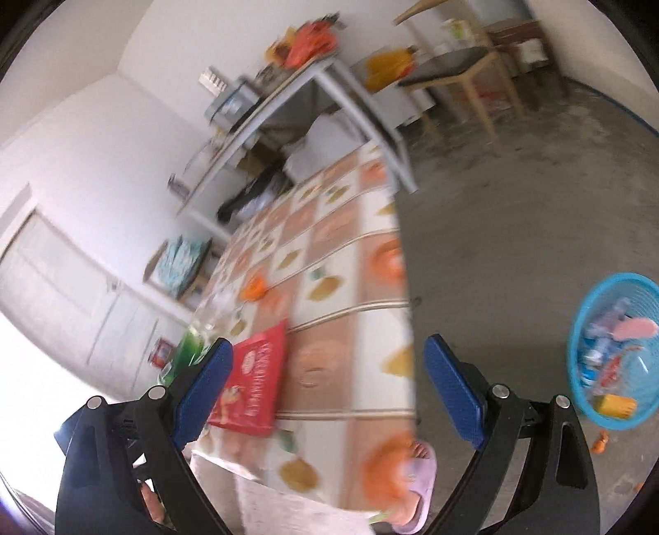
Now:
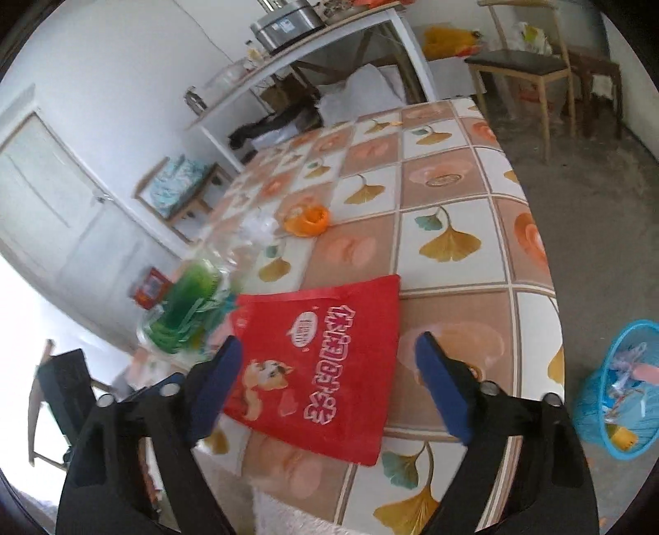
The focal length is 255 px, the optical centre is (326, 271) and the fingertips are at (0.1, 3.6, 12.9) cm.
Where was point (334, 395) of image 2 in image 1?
[258, 398]
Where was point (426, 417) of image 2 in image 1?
[302, 405]
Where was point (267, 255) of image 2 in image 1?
[235, 318]
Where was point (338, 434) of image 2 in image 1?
[258, 421]
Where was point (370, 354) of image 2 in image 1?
[272, 372]
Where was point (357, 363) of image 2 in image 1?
[268, 378]
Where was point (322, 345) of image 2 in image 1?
[255, 370]
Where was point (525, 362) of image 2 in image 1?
[359, 362]
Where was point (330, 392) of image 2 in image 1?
[257, 397]
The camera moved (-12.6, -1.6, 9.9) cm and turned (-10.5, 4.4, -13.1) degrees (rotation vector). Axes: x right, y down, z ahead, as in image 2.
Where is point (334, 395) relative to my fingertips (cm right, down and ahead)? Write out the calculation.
Same point in image 1: (258, 398)
Lens distortion: too large to triangulate
Estimated depth ≈ 16.3 cm
Right of the camera ≈ 0.6 cm
Down from the camera ≈ 8.6 cm
Offset = (right, down, depth) - fingertips = (0.6, 8.6, 16.3) - (0.1, 3.6, 12.9) = (0.5, 5.0, 3.4) cm
Between the fingers? no
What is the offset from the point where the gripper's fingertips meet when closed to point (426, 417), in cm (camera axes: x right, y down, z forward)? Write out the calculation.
Same point in image 1: (302, 405)
Lens distortion: too large to triangulate
Estimated depth ≈ 12.9 cm
Right of the camera ≈ 6.1 cm
Down from the camera ≈ 9.0 cm
Offset = (right, down, depth) - fingertips = (6.1, 9.0, 12.9) - (0.1, 3.6, 12.9) = (6.0, 5.4, 0.0) cm
Between the fingers? no
